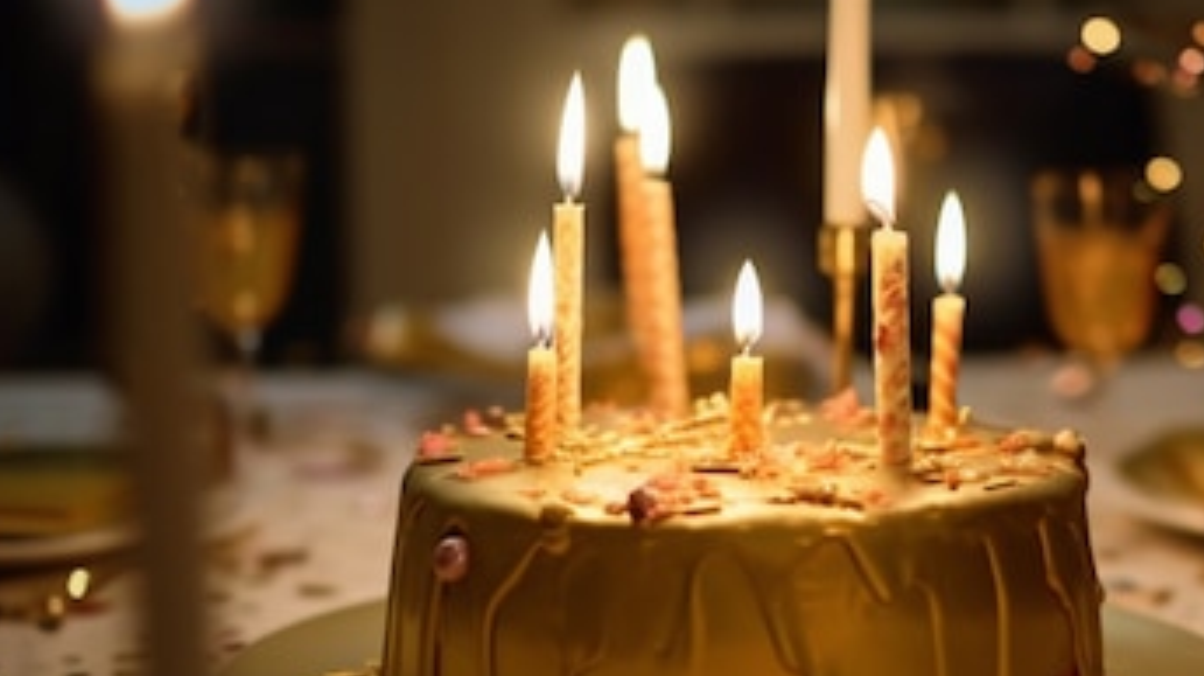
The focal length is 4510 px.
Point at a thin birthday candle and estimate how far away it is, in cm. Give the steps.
Location: (568, 260)
Edges: (568, 82), (568, 436)
Size in pixels = 436 - 82 = 354 px
True size ≈ 11.2 cm
Distance from the camera = focal length · true size / size in pixels = 4510 · 11.2 / 354 = 142.7 cm
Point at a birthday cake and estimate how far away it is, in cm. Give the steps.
Location: (736, 614)
Edges: (386, 621), (1093, 614)
Size in pixels = √((1093 - 386)² + (621 - 614)²) = 707 px
True size ≈ 21.3 cm
Distance from the camera = focal length · true size / size in pixels = 4510 · 21.3 / 707 = 135.9 cm
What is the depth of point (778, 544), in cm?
134.0
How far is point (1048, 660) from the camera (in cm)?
139.1
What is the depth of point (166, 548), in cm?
92.5
